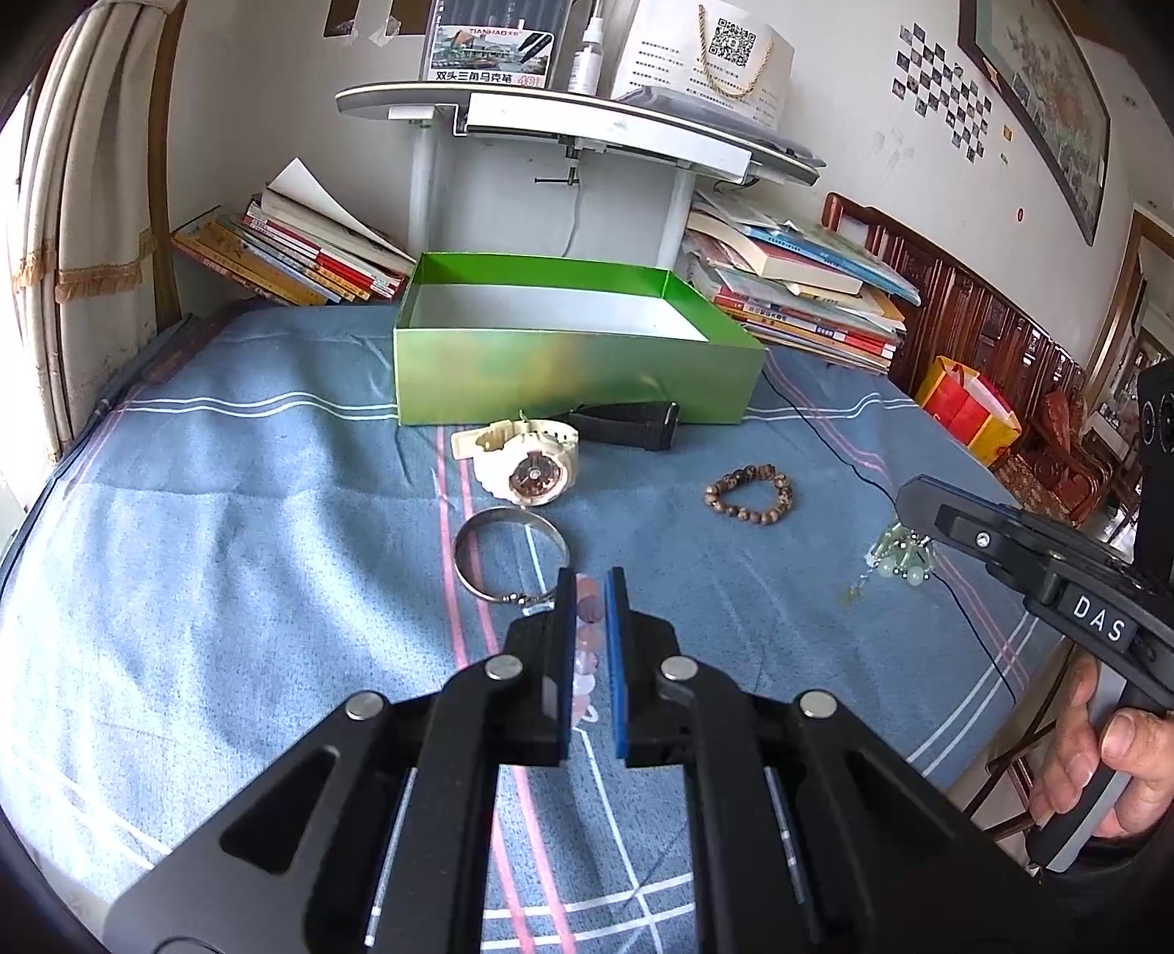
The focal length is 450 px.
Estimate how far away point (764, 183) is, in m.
0.595
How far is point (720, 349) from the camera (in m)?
0.313
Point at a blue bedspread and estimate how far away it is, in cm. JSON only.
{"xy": [238, 558], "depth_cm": 18.3}
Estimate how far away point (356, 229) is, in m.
0.387
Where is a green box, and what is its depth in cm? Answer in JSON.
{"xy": [495, 336], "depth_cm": 26.5}
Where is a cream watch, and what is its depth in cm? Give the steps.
Location: (523, 461)
Edges: (475, 474), (577, 449)
Size in the image = sqrt((577 - 475)^2 + (474 - 449)^2) = 105 px
Real size: about 6.0 cm
Distance from the camera = focal length * real size / size in the image = 450 * 6.0 / 105 = 25.7 cm
